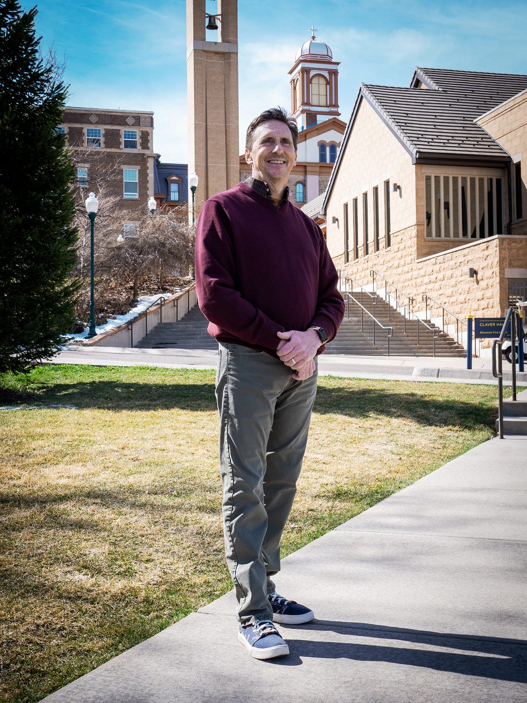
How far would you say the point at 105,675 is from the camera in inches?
97.7

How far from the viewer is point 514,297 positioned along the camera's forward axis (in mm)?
20297

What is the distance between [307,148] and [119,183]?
51.2ft

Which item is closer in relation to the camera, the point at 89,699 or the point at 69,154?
the point at 89,699

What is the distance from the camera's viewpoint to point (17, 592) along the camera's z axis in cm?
326

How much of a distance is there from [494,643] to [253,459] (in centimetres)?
124

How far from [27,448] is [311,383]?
4.62 metres

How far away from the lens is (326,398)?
10414 millimetres

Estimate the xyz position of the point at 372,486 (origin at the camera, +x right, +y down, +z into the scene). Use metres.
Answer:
(0.92, 1.14, 5.66)

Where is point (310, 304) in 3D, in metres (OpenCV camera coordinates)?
(0.22, -0.22, 3.09)

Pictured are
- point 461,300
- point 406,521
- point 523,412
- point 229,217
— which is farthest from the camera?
point 461,300

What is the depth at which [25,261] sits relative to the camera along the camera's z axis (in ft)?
34.8

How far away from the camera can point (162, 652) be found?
105 inches

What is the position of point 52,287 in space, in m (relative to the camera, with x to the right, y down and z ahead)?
(-3.40, -1.03, 10.89)

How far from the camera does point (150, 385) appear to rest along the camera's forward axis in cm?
1173

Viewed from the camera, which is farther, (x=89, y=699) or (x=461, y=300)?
(x=461, y=300)

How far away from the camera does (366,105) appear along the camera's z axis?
2966 cm

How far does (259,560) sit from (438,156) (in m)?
24.1

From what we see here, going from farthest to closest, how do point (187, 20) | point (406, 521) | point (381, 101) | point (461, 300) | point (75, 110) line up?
1. point (75, 110)
2. point (187, 20)
3. point (381, 101)
4. point (461, 300)
5. point (406, 521)

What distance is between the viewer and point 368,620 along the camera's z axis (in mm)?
2979

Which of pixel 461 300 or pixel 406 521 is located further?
pixel 461 300

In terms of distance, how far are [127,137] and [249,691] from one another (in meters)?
52.4

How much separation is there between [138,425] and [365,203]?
79.3ft
